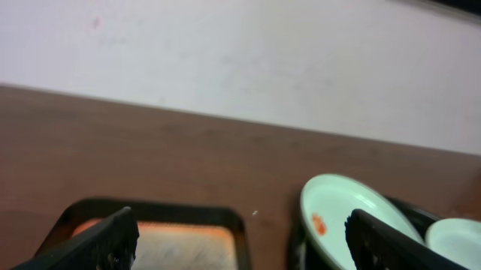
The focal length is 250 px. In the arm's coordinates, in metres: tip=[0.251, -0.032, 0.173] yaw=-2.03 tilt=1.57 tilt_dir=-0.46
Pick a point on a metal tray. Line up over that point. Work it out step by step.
Metal tray: pixel (188, 240)
Going straight down, the gripper lands: below the image
Error right in the image ~ -0.023 m
Error up in the image ~ 0.127 m
Image right, in the arm's axes = (cos(yaw), sin(yaw)) = (cos(-2.03), sin(-2.03)) = (-0.443, -0.896)
Image up, in the arm's axes = (-sin(yaw), cos(yaw)) = (0.896, -0.443)
Move = error right * image right + error up * image up = -0.023 * (-0.443, -0.896) + 0.127 * (0.896, -0.443) = (0.124, -0.036) m
Target = tip + move = (0.251, -0.032) + (0.124, -0.036) = (0.375, -0.068) m
Length of the move = sqrt(0.124**2 + (-0.036)**2) = 0.129 m
Lined up before the move (within 0.02 m)? 0.129 >= 0.02, so no
